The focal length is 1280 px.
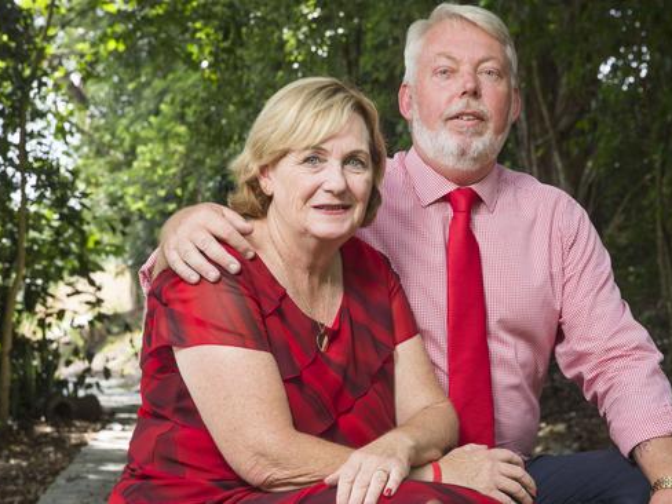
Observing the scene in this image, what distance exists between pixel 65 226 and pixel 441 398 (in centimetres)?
689

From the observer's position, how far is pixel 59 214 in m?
9.15

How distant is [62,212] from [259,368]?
689cm

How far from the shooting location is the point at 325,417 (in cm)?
269

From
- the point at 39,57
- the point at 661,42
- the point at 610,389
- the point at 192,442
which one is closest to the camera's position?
the point at 192,442

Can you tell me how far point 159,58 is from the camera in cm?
1142

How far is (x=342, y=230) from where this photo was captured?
2.75m

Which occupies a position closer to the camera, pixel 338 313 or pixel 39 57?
pixel 338 313

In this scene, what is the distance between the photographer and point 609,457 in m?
3.04

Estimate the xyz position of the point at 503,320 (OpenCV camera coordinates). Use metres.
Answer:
(0.43, 0.18, 3.32)

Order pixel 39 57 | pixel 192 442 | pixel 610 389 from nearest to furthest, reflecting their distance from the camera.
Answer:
pixel 192 442 → pixel 610 389 → pixel 39 57

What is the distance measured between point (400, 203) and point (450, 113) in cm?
27

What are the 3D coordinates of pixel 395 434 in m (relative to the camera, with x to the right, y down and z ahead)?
(0.12, 0.37, 2.63)

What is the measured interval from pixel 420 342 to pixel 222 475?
604 mm

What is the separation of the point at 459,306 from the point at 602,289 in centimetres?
36

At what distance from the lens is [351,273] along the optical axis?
294 cm

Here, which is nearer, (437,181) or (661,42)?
(437,181)

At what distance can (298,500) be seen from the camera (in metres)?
2.46

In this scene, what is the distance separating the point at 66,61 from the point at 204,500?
31.9 feet

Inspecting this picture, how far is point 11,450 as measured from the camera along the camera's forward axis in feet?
27.8

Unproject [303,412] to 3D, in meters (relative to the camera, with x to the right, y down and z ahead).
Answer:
(-0.07, 0.33, 2.66)

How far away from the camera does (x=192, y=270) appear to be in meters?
2.64
